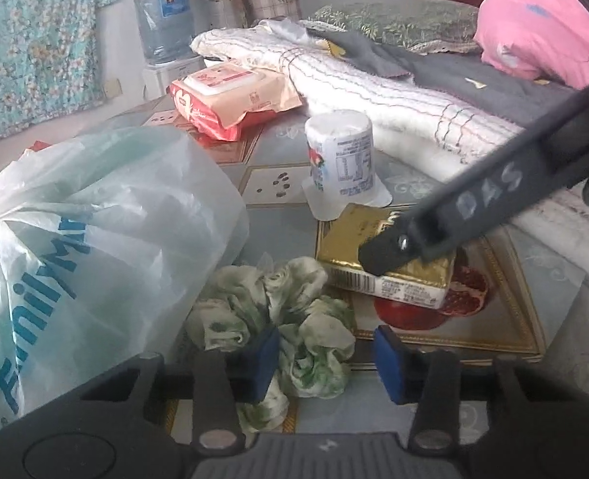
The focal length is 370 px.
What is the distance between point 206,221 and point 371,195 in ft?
0.447

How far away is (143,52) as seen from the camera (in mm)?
1480

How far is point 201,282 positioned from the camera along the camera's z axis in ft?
0.551

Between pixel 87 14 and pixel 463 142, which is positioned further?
pixel 87 14

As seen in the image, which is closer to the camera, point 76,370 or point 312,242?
point 76,370

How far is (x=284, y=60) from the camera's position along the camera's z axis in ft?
1.353

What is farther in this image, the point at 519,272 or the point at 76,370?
the point at 519,272

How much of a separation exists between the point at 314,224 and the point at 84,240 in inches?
6.43

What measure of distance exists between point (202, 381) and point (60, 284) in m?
0.096

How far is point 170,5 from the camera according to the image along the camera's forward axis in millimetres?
1335

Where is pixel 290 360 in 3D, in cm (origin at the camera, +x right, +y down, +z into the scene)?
(-0.2, 5.4, 15.8)

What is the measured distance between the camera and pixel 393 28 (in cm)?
52.9

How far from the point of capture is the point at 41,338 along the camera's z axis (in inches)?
4.64

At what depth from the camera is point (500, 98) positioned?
1.142ft

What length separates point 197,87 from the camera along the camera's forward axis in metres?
0.417

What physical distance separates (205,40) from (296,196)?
45.3cm

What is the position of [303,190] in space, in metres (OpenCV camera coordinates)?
(0.007, -0.041, 0.304)

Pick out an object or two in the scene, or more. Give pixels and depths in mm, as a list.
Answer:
- bench (274, 227): 273 mm
- green-and-white scrunchie (274, 310): 170 mm
- pale plastic shopping bag (78, 247): 149 mm
- gold foil packet (344, 243): 188 mm
